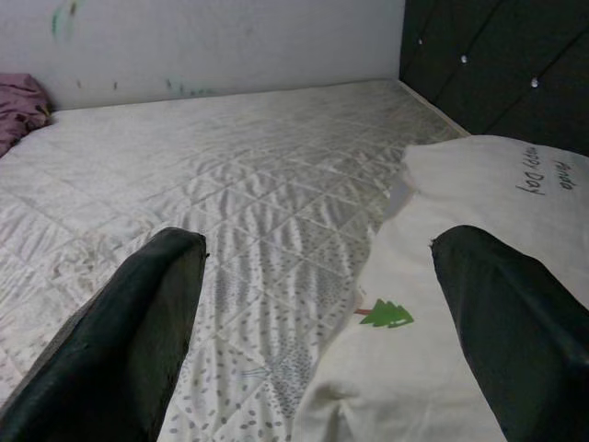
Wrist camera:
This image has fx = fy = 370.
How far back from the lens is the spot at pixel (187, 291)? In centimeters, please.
9.0 centimeters
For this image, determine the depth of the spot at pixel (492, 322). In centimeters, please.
7.8 centimeters
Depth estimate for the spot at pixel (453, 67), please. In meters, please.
1.016 meters
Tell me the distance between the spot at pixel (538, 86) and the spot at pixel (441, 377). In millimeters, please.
681 millimeters
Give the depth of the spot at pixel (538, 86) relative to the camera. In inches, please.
29.0 inches
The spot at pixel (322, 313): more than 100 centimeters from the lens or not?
no
